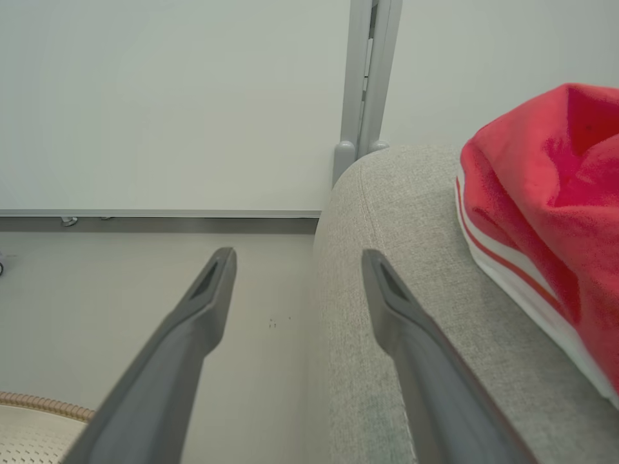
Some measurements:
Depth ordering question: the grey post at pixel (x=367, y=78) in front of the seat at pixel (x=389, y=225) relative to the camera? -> No
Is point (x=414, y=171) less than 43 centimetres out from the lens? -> Yes
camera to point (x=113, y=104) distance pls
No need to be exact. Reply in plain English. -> The camera sees point (x=113, y=104) at a depth of 55 centimetres.
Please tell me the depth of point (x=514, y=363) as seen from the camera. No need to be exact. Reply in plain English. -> The picture puts point (x=514, y=363) at a depth of 13 centimetres.
